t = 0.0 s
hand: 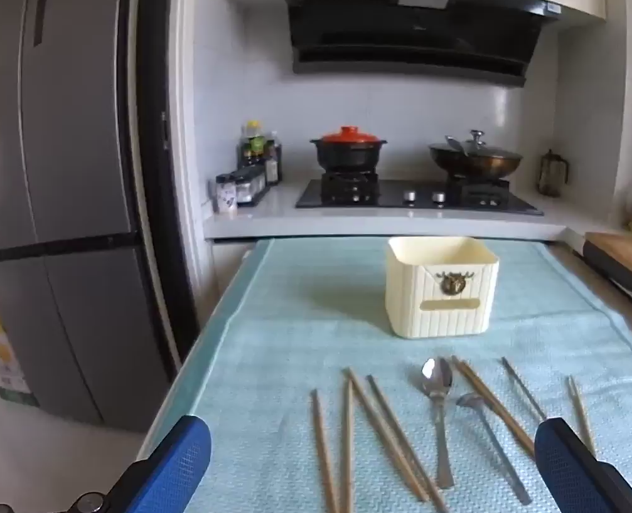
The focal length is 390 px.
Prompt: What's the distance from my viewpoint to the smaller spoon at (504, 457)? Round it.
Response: around 0.33 m

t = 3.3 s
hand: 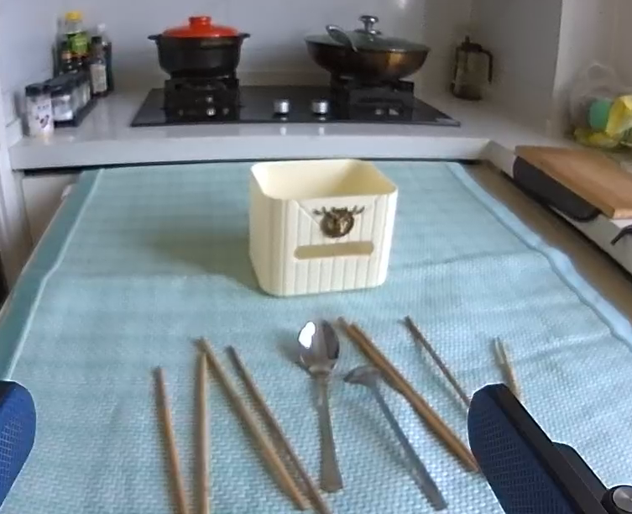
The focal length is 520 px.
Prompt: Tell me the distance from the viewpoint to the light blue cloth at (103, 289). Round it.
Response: around 0.59 m

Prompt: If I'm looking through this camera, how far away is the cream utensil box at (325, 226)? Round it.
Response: around 0.58 m

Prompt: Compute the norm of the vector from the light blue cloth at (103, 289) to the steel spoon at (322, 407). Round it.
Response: around 0.31 m

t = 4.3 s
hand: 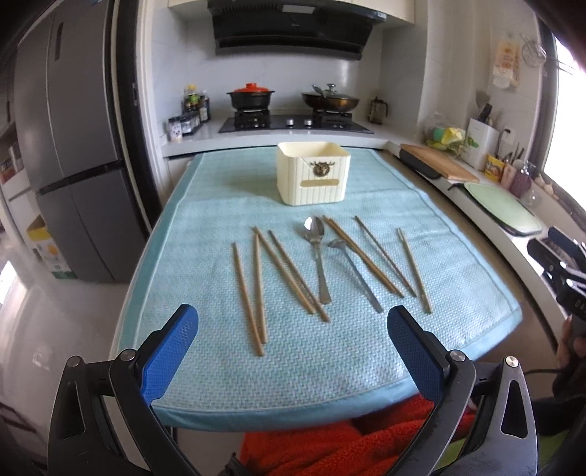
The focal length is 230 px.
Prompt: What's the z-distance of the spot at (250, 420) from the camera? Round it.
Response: around 0.21 m

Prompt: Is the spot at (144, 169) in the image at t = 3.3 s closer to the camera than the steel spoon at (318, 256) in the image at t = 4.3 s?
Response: no

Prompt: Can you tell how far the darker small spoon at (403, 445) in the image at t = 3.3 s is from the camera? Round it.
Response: around 0.41 m

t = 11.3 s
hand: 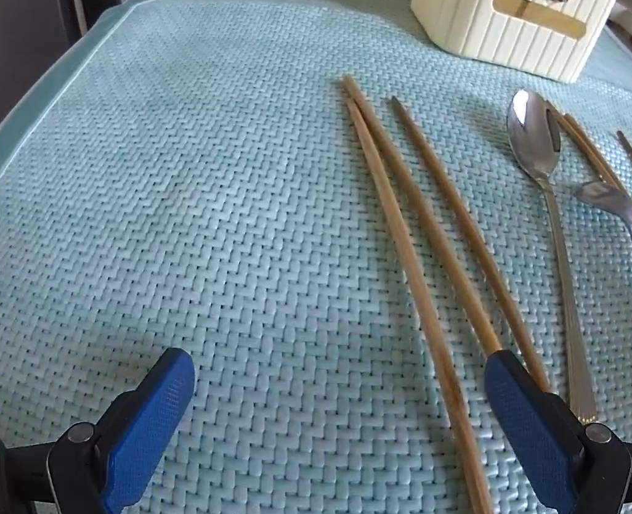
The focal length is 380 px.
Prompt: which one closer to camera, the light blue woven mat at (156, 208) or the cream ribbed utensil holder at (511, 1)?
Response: the light blue woven mat

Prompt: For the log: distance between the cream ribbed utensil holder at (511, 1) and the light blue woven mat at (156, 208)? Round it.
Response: around 0.29 m

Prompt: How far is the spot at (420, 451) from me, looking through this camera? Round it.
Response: around 0.11 m

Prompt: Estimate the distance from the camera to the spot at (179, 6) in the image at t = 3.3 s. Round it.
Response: around 1.34 m

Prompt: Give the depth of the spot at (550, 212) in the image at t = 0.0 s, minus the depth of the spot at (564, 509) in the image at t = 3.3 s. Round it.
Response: 1.00 m

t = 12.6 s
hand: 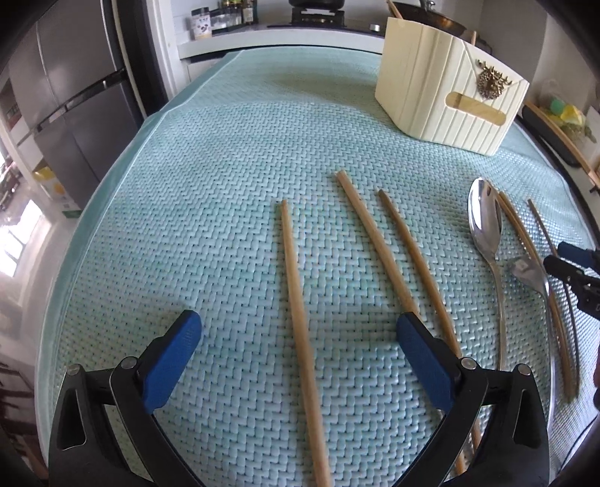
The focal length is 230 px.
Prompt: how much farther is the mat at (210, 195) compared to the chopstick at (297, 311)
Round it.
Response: around 0.04 m

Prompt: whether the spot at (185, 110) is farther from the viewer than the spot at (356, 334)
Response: yes

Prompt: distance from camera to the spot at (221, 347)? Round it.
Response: around 0.10 m

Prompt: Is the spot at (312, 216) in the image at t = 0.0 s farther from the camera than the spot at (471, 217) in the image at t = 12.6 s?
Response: yes

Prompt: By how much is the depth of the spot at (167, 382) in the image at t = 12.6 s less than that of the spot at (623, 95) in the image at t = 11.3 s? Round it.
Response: 0.22 m

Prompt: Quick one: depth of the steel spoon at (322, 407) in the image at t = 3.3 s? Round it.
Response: around 0.46 m

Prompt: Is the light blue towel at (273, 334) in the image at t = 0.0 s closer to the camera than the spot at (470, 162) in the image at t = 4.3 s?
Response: yes

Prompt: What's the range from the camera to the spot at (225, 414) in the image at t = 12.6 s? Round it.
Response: around 0.09 m

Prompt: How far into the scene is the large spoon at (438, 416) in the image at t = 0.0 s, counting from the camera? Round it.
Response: around 0.42 m

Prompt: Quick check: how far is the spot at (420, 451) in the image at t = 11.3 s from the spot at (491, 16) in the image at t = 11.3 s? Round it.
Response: around 0.30 m

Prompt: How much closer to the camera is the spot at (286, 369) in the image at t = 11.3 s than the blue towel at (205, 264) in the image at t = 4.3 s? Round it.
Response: 0.27 m

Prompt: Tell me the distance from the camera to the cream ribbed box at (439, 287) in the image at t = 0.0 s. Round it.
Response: around 0.54 m

